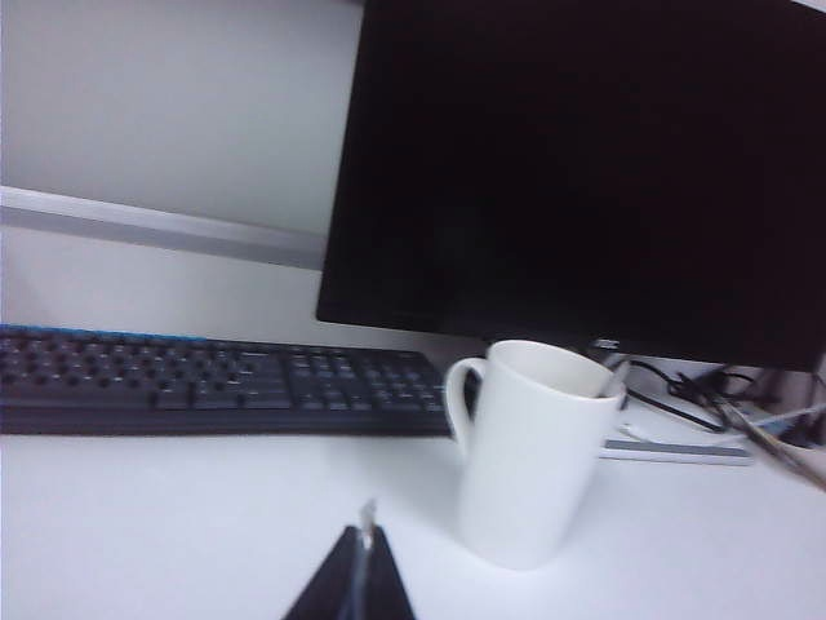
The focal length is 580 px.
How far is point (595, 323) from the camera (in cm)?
52.8
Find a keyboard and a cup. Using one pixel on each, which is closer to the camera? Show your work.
Keyboard: at (221, 385), depth ≈ 43.5 cm
Cup: at (529, 452), depth ≈ 32.6 cm
Comparison: 32.6 < 43.5
Closer to the camera: cup
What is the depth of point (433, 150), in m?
0.437
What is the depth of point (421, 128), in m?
0.429
